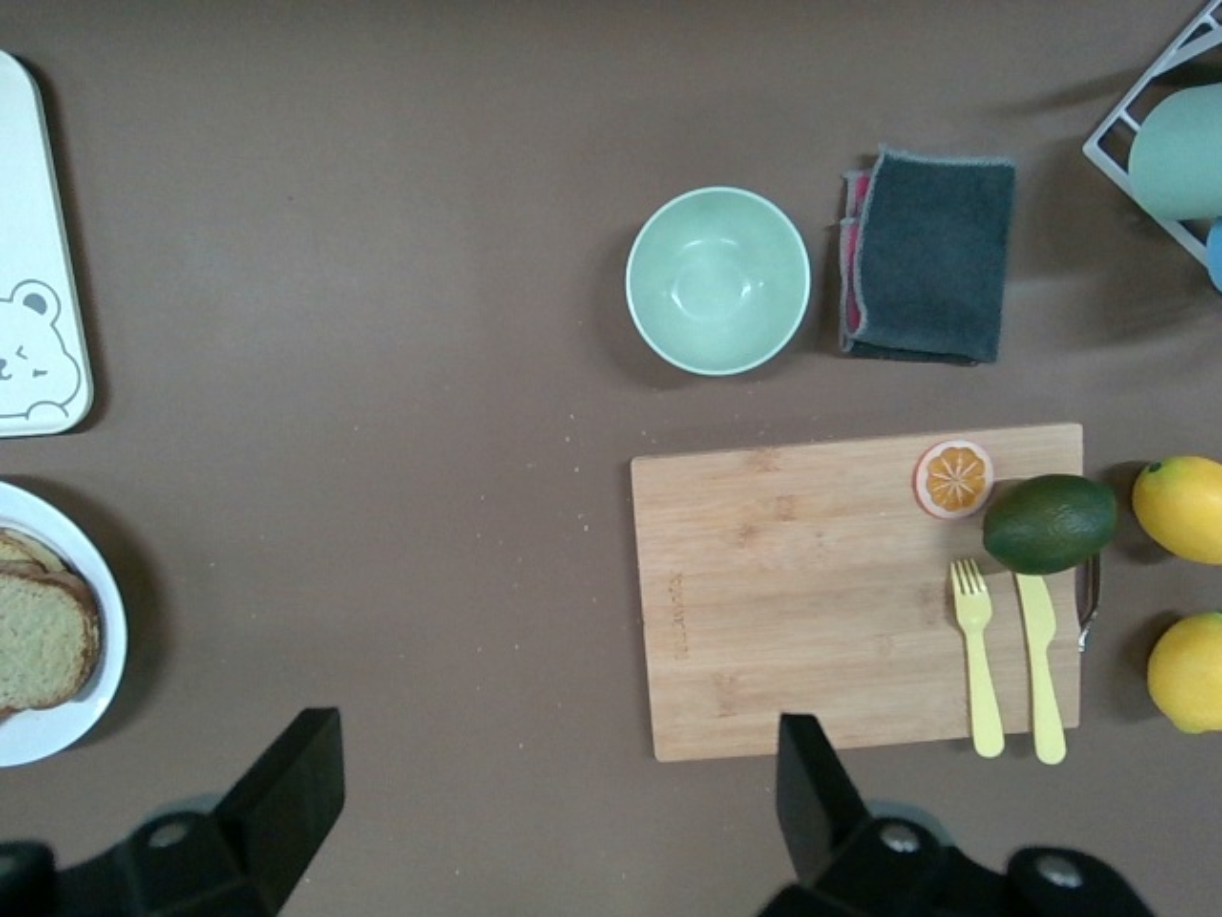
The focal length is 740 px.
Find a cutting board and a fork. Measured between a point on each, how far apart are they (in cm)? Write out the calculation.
Cutting board: at (821, 593), depth ≈ 54.7 cm
Fork: at (982, 660), depth ≈ 55.0 cm
Difference across the image ≈ 13.3 cm
Depth difference = 55.0 - 54.7 = 0.3 cm
Distance = sqrt(difference across the image^2 + depth difference^2) = sqrt(13.3^2 + 0.3^2) = 13.3 cm
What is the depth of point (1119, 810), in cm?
58.2
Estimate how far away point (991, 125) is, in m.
0.509
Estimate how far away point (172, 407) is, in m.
0.543
